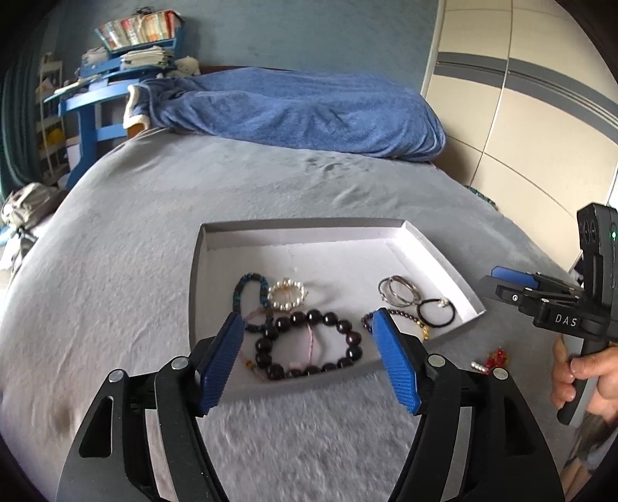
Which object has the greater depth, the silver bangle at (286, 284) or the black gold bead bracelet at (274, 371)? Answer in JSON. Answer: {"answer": "silver bangle"}
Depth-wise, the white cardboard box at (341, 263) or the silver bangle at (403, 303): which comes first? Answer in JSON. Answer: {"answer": "silver bangle"}
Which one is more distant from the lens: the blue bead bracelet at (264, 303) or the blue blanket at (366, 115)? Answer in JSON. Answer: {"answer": "blue blanket"}
